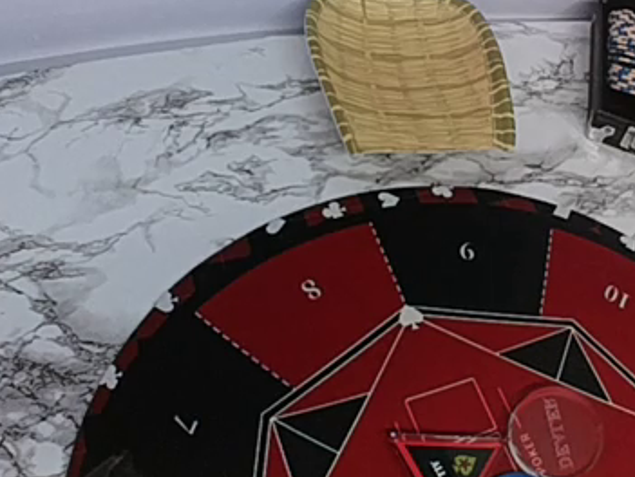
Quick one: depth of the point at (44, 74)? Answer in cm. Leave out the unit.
49.0
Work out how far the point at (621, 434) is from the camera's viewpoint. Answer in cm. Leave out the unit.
33.7
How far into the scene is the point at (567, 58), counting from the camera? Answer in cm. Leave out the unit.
55.5
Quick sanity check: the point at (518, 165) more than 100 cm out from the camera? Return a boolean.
false
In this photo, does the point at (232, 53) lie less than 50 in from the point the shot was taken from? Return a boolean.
true
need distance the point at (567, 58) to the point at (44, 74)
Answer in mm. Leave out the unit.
498
